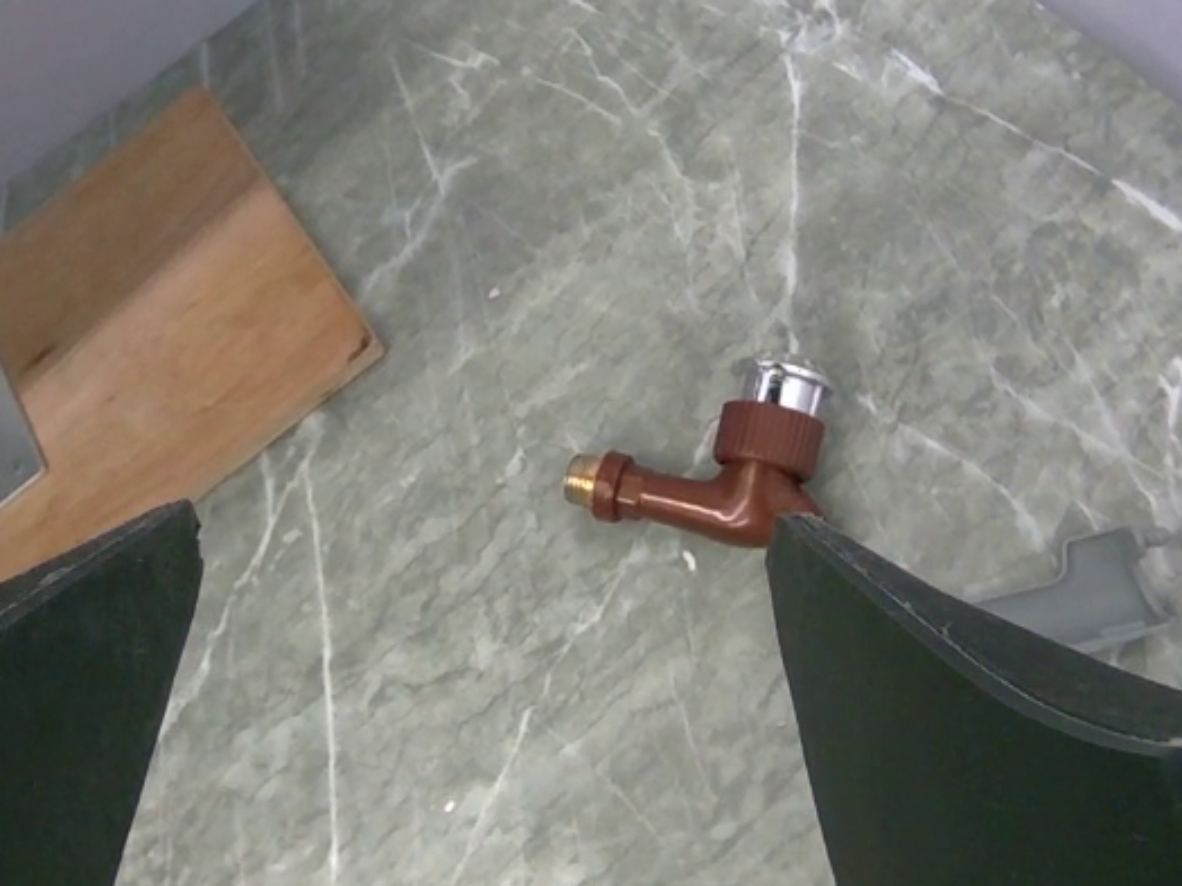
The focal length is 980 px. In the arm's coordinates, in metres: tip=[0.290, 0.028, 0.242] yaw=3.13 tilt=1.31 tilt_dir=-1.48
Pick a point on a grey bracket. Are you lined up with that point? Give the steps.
Grey bracket: at (1092, 607)
Spot straight below the gripper: (726, 717)
Error right in the image ~ 0.123 m
Error up in the image ~ 0.028 m
Image right, in the arm's axes = (cos(yaw), sin(yaw)) = (cos(3.13), sin(3.13)) = (-1.000, 0.012)
Image up, in the arm's axes = (-sin(yaw), cos(yaw)) = (-0.012, -1.000)
Move = error right * image right + error up * image up = 0.123 * (-1.000, 0.012) + 0.028 * (-0.012, -1.000) = (-0.123, -0.027) m
Target = tip + move = (0.290, 0.028) + (-0.123, -0.027) = (0.167, 0.001) m
Length of the move = sqrt((-0.123)**2 + (-0.027)**2) = 0.126 m
Lined up (within 0.02 m)? 0.126 >= 0.02, so no
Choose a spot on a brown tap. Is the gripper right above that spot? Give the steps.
Brown tap: at (727, 506)
Spot straight below the gripper: (726, 717)
Error right in the image ~ 0.010 m
Error up in the image ~ 0.070 m
Image right, in the arm's axes = (cos(yaw), sin(yaw)) = (cos(3.13), sin(3.13)) = (-1.000, 0.012)
Image up, in the arm's axes = (-sin(yaw), cos(yaw)) = (-0.012, -1.000)
Move = error right * image right + error up * image up = 0.010 * (-1.000, 0.012) + 0.070 * (-0.012, -1.000) = (-0.011, -0.070) m
Target = tip + move = (0.290, 0.028) + (-0.011, -0.070) = (0.279, -0.042) m
Length of the move = sqrt((-0.011)**2 + (-0.070)**2) = 0.071 m
Lined up (within 0.02 m)? 0.071 >= 0.02, so no
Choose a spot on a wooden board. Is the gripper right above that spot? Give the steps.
Wooden board: at (156, 300)
Spot straight below the gripper: (726, 717)
Error right in the image ~ -0.265 m
Error up in the image ~ 0.210 m
Image right, in the arm's axes = (cos(yaw), sin(yaw)) = (cos(3.13), sin(3.13)) = (-1.000, 0.012)
Image up, in the arm's axes = (-sin(yaw), cos(yaw)) = (-0.012, -1.000)
Move = error right * image right + error up * image up = -0.265 * (-1.000, 0.012) + 0.210 * (-0.012, -1.000) = (0.262, -0.213) m
Target = tip + move = (0.290, 0.028) + (0.262, -0.213) = (0.552, -0.185) m
Length of the move = sqrt(0.262**2 + (-0.213)**2) = 0.338 m
Lined up (within 0.02 m)? 0.338 >= 0.02, so no
